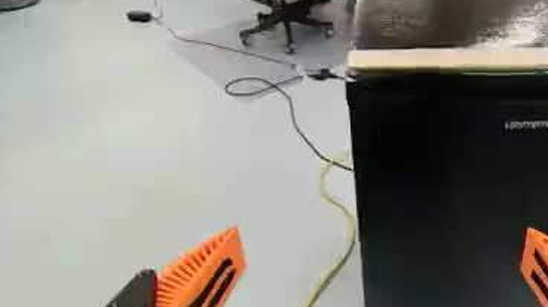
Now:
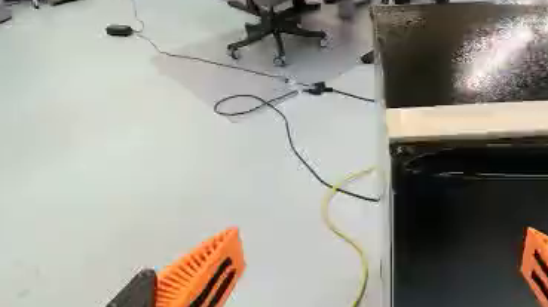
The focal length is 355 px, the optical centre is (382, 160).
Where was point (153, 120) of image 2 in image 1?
[168, 98]
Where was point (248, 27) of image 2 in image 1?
[260, 16]
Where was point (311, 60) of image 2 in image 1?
[318, 48]
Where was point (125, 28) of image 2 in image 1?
[145, 14]
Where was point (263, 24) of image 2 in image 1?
[274, 13]
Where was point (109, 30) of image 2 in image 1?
[129, 15]
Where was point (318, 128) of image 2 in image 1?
[320, 109]
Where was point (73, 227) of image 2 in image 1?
[93, 187]
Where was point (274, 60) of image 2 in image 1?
[282, 47]
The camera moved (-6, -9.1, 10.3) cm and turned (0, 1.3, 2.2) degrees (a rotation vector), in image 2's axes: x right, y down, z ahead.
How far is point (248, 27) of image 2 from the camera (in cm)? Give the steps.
In image 1: (260, 16)
Lens distortion: small
Without the rotation = (260, 16) rotated by (0, -1.3, -2.2) degrees = (245, 20)
Parallax in y = 20 - 27 = -7 px, too small to triangulate
Depth: about 250.8 cm
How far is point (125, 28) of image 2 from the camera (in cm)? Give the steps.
In image 1: (145, 14)
Lens distortion: small
Without the rotation = (145, 14) rotated by (0, -1.3, -2.2) degrees = (128, 21)
Parallax in y = 21 - 28 = -7 px, too small to triangulate
Depth: about 267.8 cm
